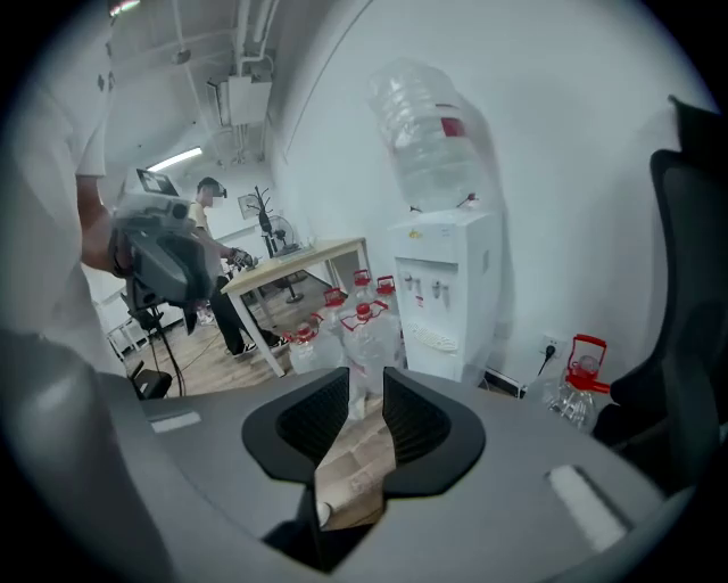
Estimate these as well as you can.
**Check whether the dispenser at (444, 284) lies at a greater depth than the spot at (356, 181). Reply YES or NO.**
NO

